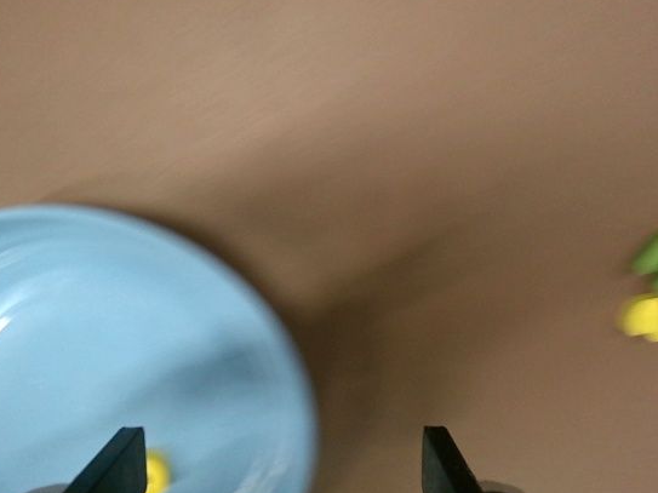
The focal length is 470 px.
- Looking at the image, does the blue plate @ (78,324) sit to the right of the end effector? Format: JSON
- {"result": false}
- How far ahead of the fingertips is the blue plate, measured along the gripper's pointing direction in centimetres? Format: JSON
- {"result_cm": 4.3}
